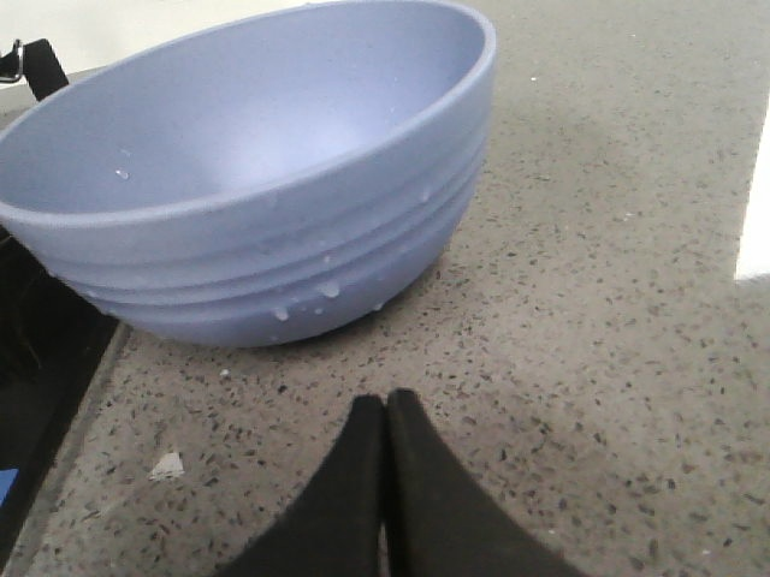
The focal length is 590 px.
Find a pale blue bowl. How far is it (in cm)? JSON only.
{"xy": [253, 168], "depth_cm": 24.4}
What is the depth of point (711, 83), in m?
0.28
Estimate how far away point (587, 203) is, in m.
0.22
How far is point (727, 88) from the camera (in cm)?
27.3
